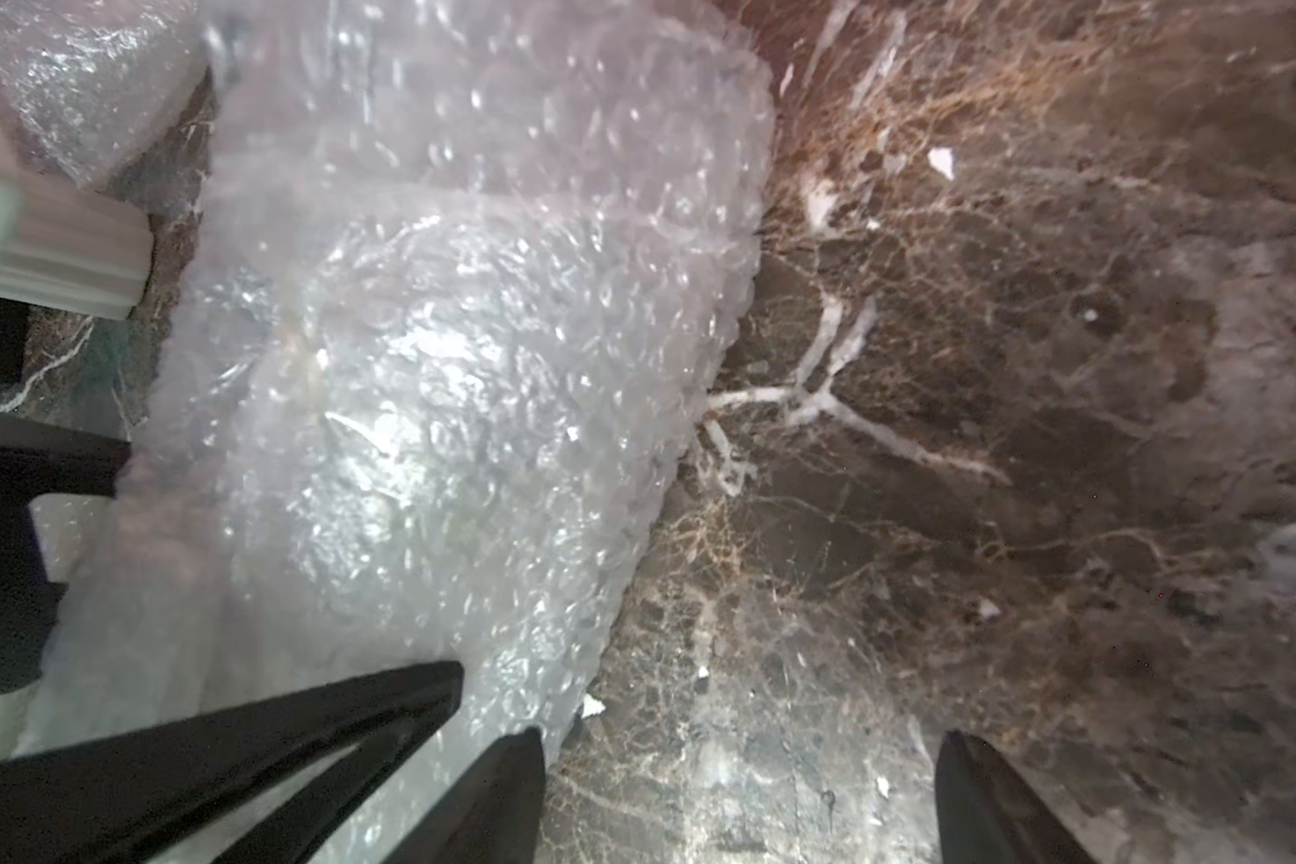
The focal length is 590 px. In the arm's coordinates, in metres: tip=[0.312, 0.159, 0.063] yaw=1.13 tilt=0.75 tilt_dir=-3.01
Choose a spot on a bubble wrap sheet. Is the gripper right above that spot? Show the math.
Bubble wrap sheet: at (465, 287)
Where the gripper would land: (834, 689)
Offset right in the picture: about -0.049 m
Offset up in the picture: about 0.078 m
Picture right, in the arm's axes = (cos(yaw), sin(yaw)) = (cos(1.13), sin(1.13)) = (0.427, 0.904)
Picture up, in the arm's axes = (-sin(yaw), cos(yaw)) = (-0.904, 0.427)
Move = offset right * picture right + offset up * picture up = -0.049 * (0.427, 0.904) + 0.078 * (-0.904, 0.427) = (-0.091, -0.011) m
Goal = tip + move = (0.312, 0.159) + (-0.091, -0.011) = (0.221, 0.148) m
Length of the move = sqrt((-0.091)^2 + (-0.011)^2) = 0.092 m
Lined up (within 0.02 m)? 0.092 >= 0.02, so no
